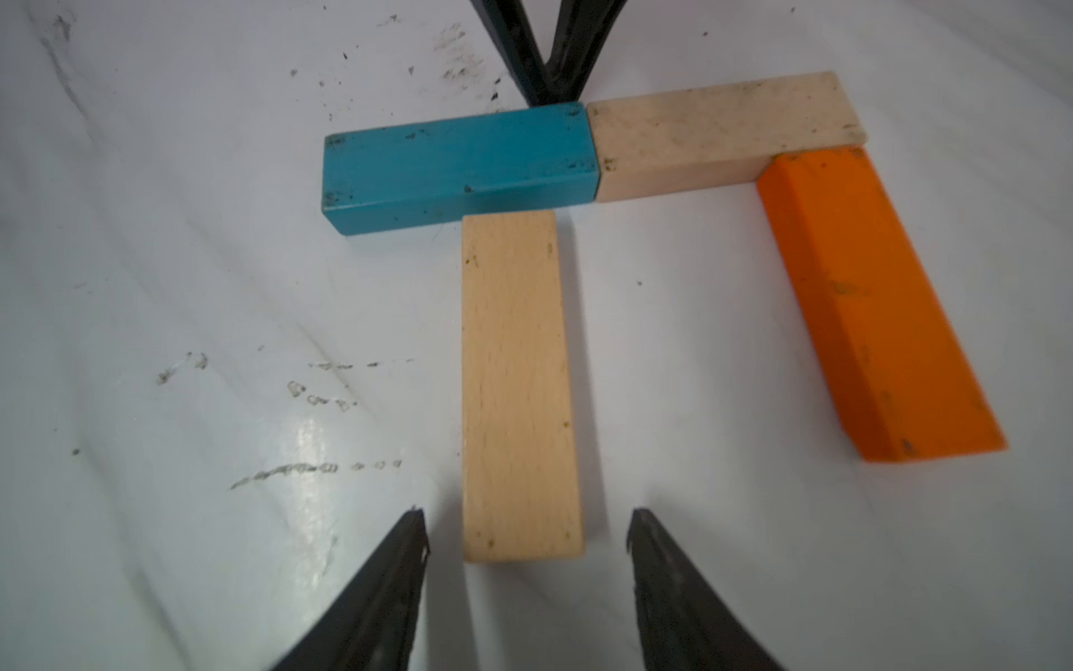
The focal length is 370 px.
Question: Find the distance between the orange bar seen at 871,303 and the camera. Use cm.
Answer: Around 10.6 centimeters.

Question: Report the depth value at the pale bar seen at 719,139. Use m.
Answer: Depth: 0.123 meters.

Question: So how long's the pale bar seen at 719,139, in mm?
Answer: I make the pale bar seen at 719,139 about 89 millimeters.

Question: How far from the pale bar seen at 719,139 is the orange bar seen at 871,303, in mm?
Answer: 64 millimeters or so.

